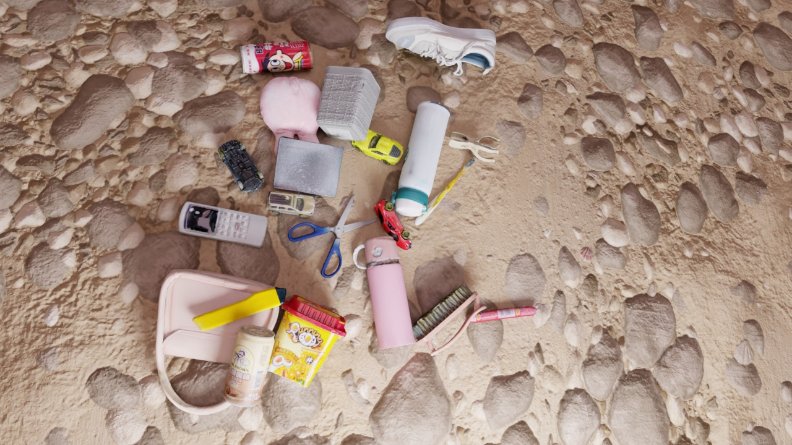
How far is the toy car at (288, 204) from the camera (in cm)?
103.9
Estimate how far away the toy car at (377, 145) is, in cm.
110.4
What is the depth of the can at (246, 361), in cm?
89.2
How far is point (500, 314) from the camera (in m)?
1.078
